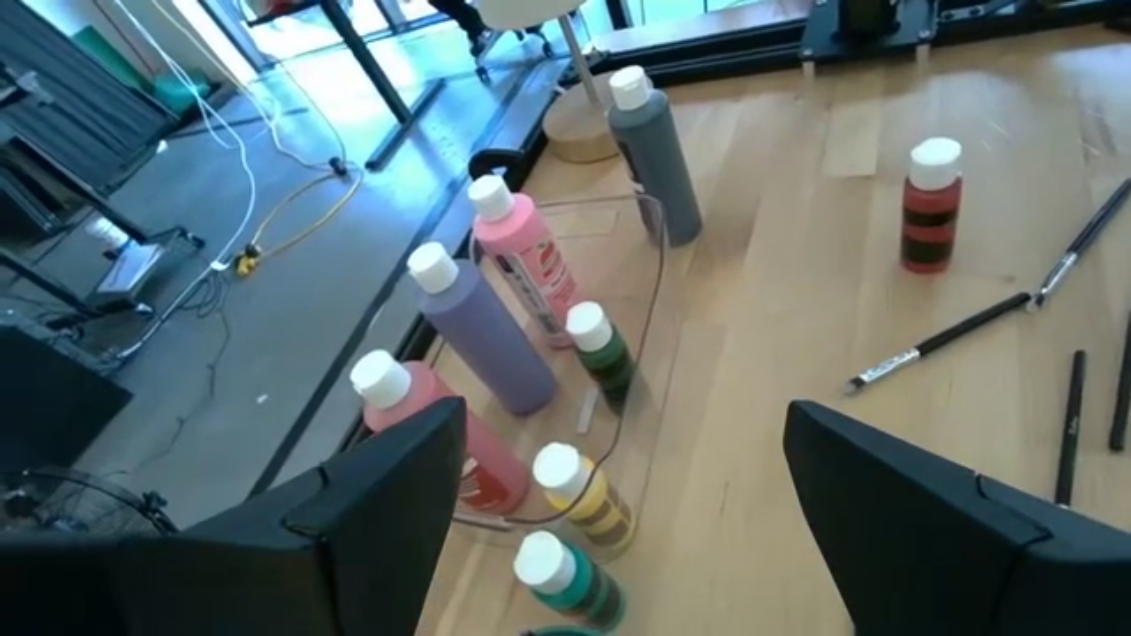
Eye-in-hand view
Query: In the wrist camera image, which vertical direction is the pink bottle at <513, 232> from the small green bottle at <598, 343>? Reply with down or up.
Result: up
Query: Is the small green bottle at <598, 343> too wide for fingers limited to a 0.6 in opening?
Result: yes
